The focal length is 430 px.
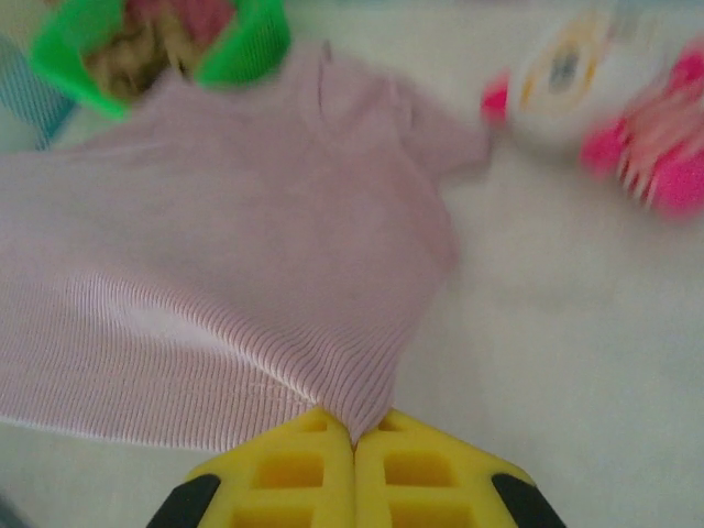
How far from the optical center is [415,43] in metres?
0.500

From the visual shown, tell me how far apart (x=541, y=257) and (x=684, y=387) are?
131mm

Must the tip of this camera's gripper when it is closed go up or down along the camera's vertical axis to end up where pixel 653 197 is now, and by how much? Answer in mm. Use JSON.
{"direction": "up", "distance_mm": 84}

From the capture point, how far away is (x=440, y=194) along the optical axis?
41.4 cm

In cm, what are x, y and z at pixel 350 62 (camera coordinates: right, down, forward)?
(0.4, -24.3, 51.4)

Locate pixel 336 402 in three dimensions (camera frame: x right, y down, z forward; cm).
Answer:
(-0.2, 2.6, 8.3)

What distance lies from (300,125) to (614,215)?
303 millimetres

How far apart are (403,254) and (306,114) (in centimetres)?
20.0

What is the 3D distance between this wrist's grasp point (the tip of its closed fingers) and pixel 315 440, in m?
0.022

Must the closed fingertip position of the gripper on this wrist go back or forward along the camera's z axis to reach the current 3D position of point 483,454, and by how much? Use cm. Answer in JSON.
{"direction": "back", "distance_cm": 2.5}

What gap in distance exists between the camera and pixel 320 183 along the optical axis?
1.342 feet

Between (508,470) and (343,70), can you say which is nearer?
(508,470)

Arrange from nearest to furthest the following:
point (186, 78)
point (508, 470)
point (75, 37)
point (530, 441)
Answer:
point (508, 470)
point (530, 441)
point (186, 78)
point (75, 37)

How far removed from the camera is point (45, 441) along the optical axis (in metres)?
0.464

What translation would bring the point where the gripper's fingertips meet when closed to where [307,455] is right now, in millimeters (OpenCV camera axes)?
(-8, -4, -23)

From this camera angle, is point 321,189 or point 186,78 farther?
point 186,78

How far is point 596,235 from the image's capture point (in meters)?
0.351

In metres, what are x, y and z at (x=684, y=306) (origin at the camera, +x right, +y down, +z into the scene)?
(0.246, 0.030, 0.311)

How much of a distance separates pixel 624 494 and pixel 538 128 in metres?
0.275

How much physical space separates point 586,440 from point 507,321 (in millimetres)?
99

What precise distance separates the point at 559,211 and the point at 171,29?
1.677 feet

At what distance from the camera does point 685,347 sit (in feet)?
0.992

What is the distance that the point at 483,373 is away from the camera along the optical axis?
341 mm

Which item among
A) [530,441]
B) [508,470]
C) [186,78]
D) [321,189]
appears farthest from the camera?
[186,78]

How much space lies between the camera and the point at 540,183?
38.4 centimetres

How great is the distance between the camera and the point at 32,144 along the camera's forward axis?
724mm
